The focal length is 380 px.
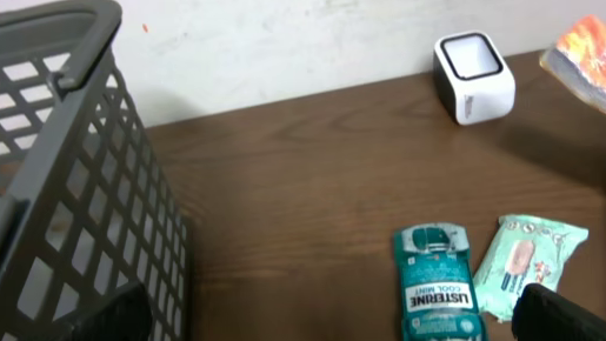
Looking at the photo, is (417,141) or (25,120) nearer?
(25,120)

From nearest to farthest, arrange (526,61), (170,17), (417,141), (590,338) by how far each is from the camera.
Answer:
(590,338)
(417,141)
(170,17)
(526,61)

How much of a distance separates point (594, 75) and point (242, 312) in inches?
15.22

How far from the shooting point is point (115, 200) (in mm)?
278

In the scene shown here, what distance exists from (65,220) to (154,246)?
4.19 inches

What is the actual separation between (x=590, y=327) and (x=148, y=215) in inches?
12.66

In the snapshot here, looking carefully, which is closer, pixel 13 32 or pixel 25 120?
pixel 13 32

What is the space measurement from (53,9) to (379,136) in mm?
405

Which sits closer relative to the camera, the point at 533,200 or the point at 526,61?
the point at 533,200

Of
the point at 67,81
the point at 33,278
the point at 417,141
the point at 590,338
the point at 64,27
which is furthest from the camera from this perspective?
the point at 417,141

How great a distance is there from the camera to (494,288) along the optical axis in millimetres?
342

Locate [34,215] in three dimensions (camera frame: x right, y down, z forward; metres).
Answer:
(-0.115, 0.019, 0.171)

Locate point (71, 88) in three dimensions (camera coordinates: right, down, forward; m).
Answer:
(-0.131, -0.047, 0.225)

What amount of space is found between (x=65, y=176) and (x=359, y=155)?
0.40 metres

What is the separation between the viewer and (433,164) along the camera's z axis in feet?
1.64

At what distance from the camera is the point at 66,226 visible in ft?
0.74

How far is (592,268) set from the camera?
358 mm

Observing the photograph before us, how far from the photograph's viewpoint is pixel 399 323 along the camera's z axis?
1.186ft

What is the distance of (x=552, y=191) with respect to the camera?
1.419 feet

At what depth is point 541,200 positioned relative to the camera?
1.399ft

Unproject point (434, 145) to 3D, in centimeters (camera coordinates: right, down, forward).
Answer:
(18.6, -3.6, 52.6)

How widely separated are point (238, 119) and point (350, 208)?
0.29 metres

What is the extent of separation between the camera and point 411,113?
0.59m
